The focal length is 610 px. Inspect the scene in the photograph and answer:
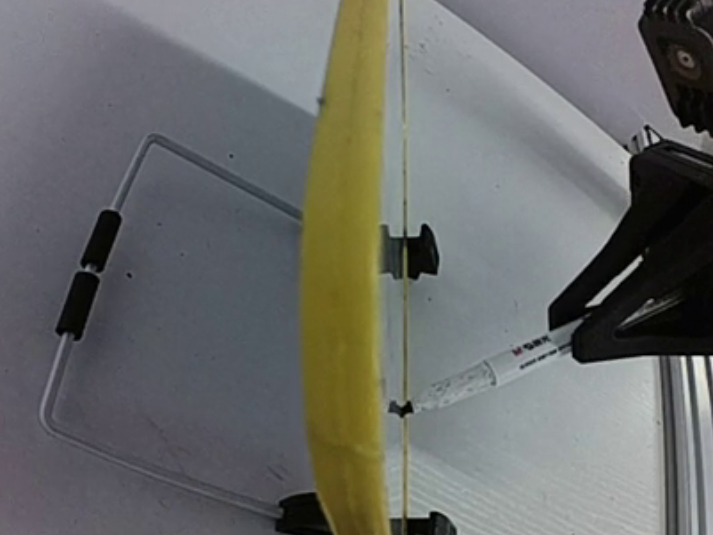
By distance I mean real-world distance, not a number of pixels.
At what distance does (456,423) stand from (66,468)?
0.185m

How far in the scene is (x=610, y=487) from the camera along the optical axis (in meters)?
0.322

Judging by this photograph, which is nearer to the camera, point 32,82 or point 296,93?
point 32,82

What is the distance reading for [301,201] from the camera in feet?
1.098

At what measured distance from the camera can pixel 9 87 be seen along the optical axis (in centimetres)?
27.3

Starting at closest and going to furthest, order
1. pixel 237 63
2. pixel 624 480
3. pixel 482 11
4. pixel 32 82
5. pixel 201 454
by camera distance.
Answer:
pixel 201 454, pixel 32 82, pixel 624 480, pixel 237 63, pixel 482 11

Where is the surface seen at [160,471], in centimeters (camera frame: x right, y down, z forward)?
(-7.4, 7.7, 21.3)

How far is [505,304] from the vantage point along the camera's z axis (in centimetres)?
36.9

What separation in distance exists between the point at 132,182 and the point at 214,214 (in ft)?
0.146

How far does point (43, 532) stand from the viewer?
7.00 inches

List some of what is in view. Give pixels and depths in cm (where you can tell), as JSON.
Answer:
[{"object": "wire stand", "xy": [79, 304]}, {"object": "board", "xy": [347, 279], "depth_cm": 4.4}]

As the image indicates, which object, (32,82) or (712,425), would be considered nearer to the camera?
(32,82)

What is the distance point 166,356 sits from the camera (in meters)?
0.242

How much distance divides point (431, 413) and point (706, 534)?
0.218 m

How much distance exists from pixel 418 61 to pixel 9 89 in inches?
13.41

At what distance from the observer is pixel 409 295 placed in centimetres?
33.0

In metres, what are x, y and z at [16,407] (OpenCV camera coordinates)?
(-0.126, 0.052, 0.197)

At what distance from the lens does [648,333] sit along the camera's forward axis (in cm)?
20.4
